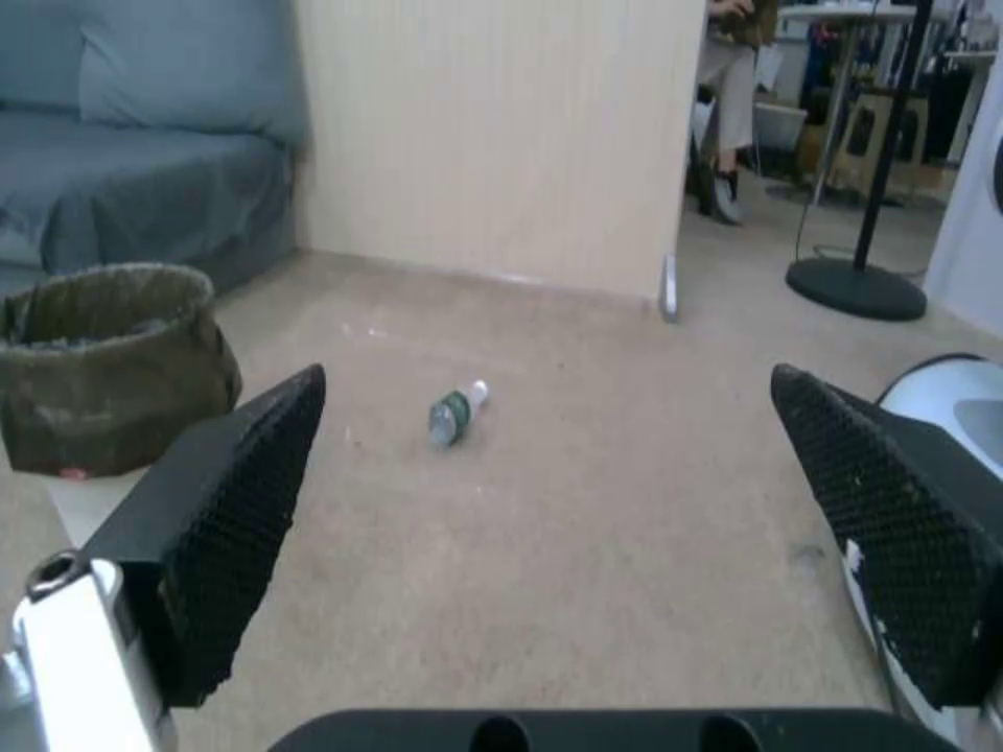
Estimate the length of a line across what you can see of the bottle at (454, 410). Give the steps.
Physical size: about 7.6 cm
Endpoints: (439, 400), (472, 421)
Size in pixels = sqrt((472 - 439)^2 + (421 - 400)^2) = 39 px
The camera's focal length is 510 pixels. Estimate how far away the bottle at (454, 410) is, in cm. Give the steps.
Depth = focal length * physical size / size in pixels = 510 * 7.6 / 39 = 99.4 cm
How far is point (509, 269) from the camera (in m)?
1.67
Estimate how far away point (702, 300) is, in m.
1.62
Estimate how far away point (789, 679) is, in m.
0.61
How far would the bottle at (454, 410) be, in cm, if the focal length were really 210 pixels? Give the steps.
Depth = focal length * physical size / size in pixels = 210 * 7.6 / 39 = 40.9 cm
